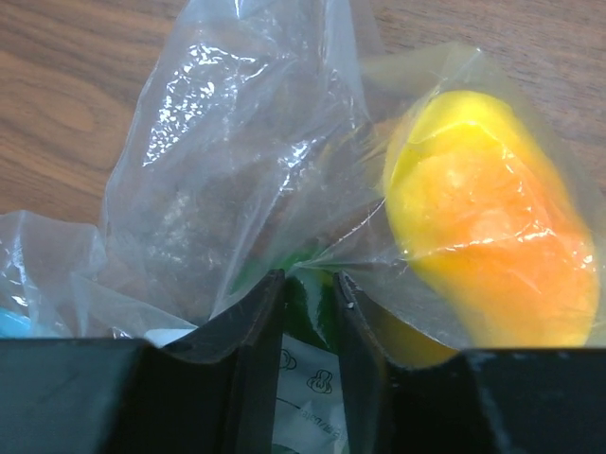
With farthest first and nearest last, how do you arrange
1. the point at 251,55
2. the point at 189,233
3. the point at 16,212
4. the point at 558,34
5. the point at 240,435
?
1. the point at 16,212
2. the point at 189,233
3. the point at 251,55
4. the point at 558,34
5. the point at 240,435

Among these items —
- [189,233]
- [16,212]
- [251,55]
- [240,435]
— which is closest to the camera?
[240,435]

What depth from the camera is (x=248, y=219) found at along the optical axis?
190mm

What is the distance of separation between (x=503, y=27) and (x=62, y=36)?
0.693 feet

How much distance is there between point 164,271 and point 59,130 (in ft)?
0.327

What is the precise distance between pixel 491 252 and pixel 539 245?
20 millimetres

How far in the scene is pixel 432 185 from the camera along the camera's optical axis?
160 millimetres

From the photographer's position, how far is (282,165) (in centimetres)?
18.0

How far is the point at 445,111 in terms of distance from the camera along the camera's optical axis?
0.156m

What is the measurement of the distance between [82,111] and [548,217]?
23.8cm

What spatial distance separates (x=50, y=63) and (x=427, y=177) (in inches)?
8.01

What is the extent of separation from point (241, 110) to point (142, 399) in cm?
16.9

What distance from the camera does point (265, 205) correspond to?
0.186m

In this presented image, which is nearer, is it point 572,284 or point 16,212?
point 572,284

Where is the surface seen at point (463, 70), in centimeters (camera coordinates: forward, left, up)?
(15.6, -6.5, 6.9)

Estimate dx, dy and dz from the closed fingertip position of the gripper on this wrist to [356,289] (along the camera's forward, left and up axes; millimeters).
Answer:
(-30, -16, 0)

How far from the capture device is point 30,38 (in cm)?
19.4

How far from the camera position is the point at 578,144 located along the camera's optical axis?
15.6 cm

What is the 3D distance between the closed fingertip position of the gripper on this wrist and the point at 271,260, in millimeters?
43

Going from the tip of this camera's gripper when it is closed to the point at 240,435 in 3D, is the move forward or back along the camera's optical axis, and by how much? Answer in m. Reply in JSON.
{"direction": "back", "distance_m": 0.084}

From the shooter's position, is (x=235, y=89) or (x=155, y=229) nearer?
(x=235, y=89)

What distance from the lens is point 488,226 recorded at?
159 millimetres

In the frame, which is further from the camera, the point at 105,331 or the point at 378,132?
the point at 105,331

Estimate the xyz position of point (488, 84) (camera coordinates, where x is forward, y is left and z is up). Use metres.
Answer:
(0.155, -0.075, 0.063)

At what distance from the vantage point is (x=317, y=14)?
16.0cm

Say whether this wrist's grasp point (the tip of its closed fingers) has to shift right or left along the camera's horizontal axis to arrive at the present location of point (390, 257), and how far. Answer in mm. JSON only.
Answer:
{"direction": "right", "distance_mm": 39}

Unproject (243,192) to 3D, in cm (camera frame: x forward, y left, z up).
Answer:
(18.9, 3.4, 2.0)
